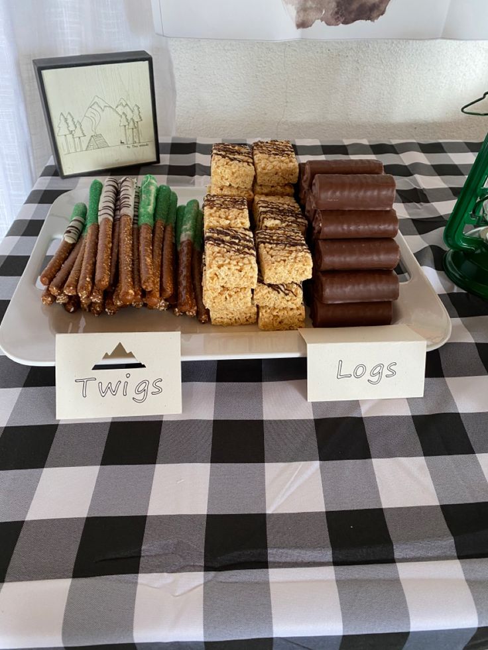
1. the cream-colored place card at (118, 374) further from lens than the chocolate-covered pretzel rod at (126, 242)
No.
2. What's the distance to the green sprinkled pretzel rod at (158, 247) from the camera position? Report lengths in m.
0.79 m.
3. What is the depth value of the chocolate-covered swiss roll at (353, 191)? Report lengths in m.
0.72 m.
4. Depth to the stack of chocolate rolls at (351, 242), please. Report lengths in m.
0.73 m.
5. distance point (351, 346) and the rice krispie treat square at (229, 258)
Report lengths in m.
0.14 m.
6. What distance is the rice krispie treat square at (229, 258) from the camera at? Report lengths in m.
0.71 m.
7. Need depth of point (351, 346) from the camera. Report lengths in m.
0.68 m.
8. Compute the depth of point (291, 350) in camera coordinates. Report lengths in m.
0.70 m.
